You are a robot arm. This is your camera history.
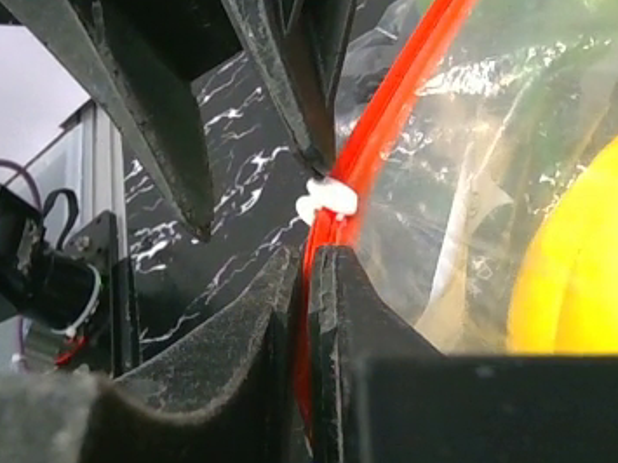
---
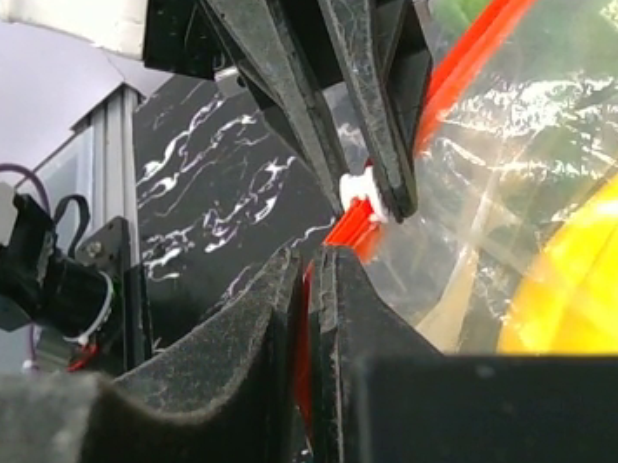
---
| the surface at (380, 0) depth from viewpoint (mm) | 205 |
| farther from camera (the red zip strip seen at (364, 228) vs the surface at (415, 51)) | surface at (415, 51) |
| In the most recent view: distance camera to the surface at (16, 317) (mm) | 553 |
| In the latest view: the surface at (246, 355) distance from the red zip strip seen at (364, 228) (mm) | 98 |
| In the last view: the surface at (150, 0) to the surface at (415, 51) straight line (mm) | 139 |
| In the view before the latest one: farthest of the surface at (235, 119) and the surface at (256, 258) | surface at (235, 119) |
